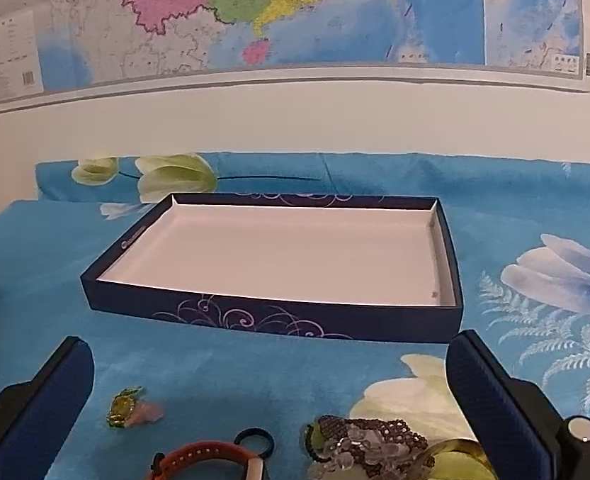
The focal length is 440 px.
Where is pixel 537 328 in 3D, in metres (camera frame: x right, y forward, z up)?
(0.183, 0.287, -0.068)

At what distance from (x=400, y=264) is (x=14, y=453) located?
1.156ft

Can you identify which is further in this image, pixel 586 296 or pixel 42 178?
pixel 42 178

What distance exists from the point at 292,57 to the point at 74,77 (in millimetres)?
333

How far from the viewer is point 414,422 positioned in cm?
23.0

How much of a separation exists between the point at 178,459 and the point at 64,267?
0.279 meters

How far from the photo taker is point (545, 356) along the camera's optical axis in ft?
0.851

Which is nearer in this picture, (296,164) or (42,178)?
(296,164)

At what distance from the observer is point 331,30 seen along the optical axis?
0.470 meters

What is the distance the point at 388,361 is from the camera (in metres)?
0.278

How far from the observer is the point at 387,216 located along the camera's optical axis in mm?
445

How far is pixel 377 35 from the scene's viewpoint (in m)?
0.462

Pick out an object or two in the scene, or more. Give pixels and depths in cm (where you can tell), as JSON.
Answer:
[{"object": "dark blue box lid", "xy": [280, 319], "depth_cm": 30.2}, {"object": "small dark ring", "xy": [253, 439]}]

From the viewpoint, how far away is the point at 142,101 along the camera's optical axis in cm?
55.7

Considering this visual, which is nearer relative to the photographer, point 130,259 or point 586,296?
point 586,296

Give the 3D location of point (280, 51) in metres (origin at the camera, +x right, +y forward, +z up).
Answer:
(-0.016, 0.493, 0.228)

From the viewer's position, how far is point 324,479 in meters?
0.202

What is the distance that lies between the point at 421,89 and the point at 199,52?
28.2cm
